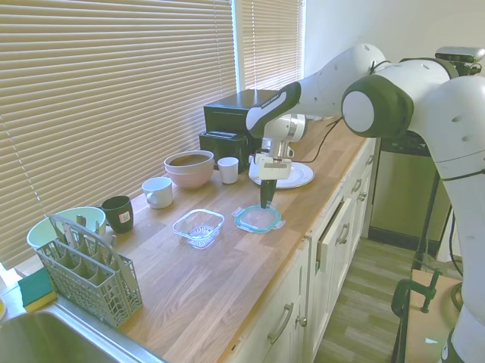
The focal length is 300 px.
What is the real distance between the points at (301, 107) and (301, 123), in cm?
17.0
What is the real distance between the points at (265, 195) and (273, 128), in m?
0.241
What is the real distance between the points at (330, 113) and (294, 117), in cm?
18.2
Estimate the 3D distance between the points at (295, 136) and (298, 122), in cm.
4.2
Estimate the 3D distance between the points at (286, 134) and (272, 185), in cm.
21.3
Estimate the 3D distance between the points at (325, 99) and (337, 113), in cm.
5.0
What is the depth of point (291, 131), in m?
0.847
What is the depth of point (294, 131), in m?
0.851
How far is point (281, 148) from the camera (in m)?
0.944
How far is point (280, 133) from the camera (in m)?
0.845
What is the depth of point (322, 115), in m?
0.691
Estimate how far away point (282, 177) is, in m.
1.022
